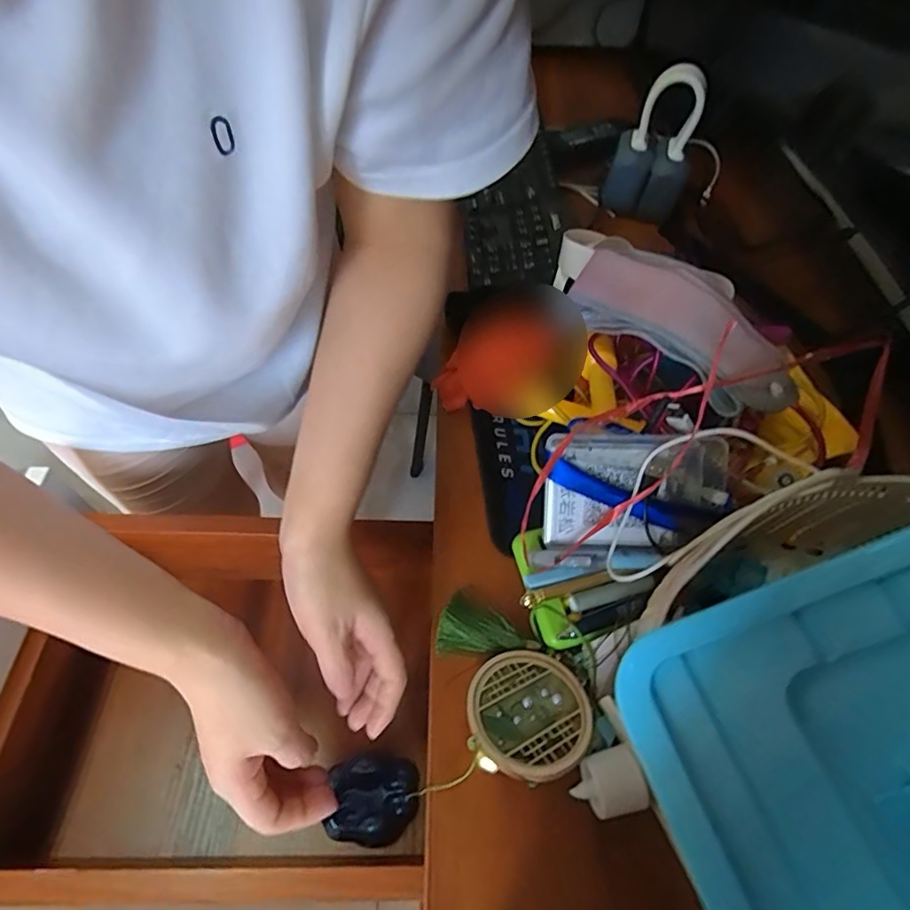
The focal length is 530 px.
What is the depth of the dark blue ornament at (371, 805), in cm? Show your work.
Edges: (371, 751), (371, 848)
Actual span ≈ 8.5 cm
Span in the image = 848 − 751 = 97 px
Depth = focal length × actual span ÷ span in the image = 530 × 8.5 ÷ 97 = 46.4 cm
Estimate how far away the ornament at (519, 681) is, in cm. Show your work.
Edges: (467, 593), (535, 784)
Actual span ≈ 14.0 cm
Span in the image = √((535 − 467)² + (784 − 593)²) = 203 px
Depth = focal length × actual span ÷ span in the image = 530 × 14.0 ÷ 203 = 36.6 cm
